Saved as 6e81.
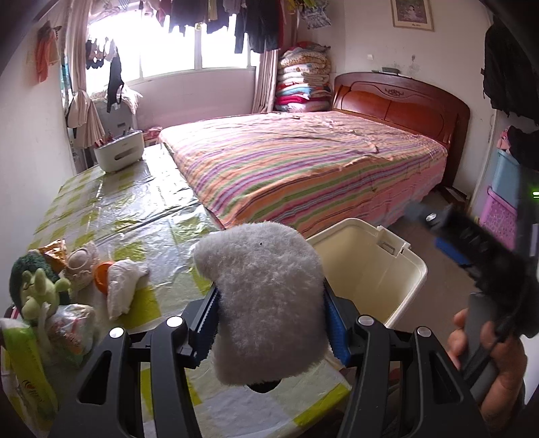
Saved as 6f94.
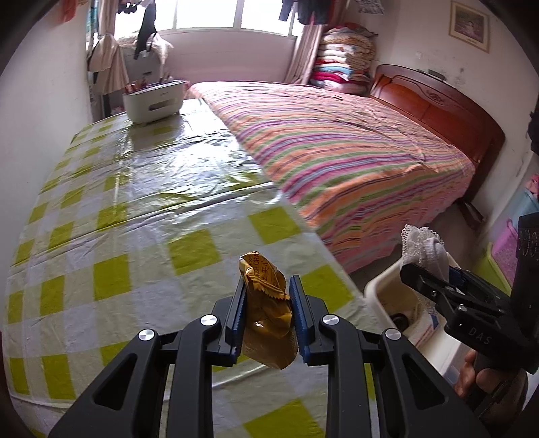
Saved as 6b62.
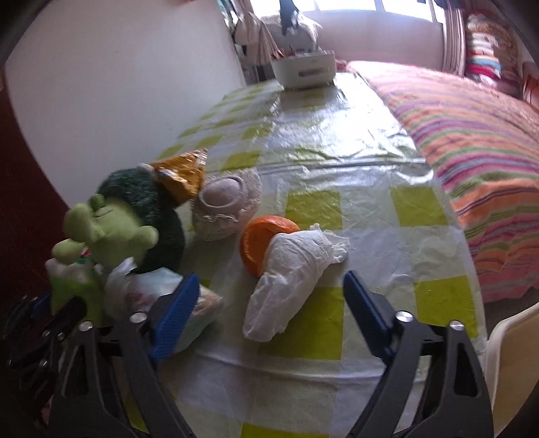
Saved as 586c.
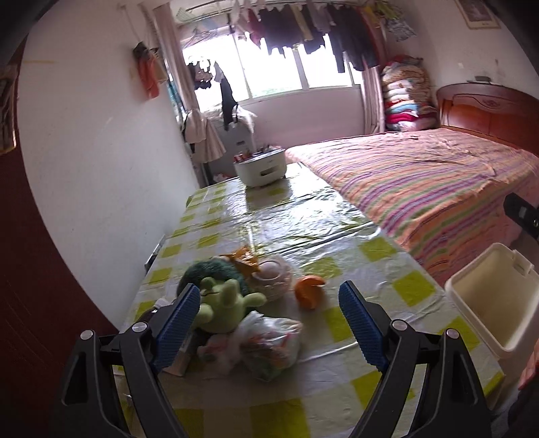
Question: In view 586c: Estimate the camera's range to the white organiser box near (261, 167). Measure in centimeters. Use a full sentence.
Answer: The white organiser box near (261, 167) lies at roughly 76.1 cm from the camera.

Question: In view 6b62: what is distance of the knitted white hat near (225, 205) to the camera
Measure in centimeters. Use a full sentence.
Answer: The distance between the camera and the knitted white hat near (225, 205) comes out to 18.5 cm.

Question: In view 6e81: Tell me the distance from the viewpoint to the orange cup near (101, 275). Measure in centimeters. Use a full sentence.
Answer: The camera sees the orange cup near (101, 275) at a depth of 20.0 cm.

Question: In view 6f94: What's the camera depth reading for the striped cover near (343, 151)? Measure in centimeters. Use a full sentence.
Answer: The striped cover near (343, 151) is at a depth of 46.2 cm.

